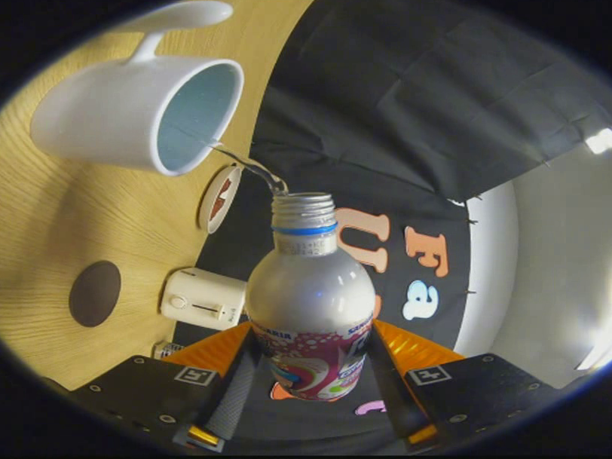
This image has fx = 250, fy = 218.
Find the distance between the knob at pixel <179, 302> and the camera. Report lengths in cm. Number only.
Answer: 42.9
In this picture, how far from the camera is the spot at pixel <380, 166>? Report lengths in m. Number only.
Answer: 0.995
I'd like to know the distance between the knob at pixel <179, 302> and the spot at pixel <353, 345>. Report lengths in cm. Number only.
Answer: 43.8
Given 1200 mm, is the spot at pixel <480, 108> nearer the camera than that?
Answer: Yes.
